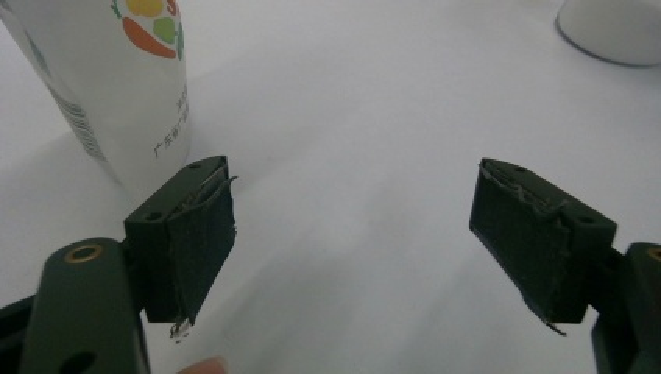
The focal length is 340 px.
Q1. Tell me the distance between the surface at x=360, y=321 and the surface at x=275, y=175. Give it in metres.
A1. 0.076

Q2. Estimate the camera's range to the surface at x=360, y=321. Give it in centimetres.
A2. 12.4

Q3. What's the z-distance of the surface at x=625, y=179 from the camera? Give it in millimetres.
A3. 170

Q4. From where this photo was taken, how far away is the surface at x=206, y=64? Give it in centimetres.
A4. 20.4

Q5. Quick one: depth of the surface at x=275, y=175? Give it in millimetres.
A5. 160

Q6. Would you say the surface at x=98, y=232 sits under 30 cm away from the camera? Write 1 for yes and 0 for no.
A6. 1

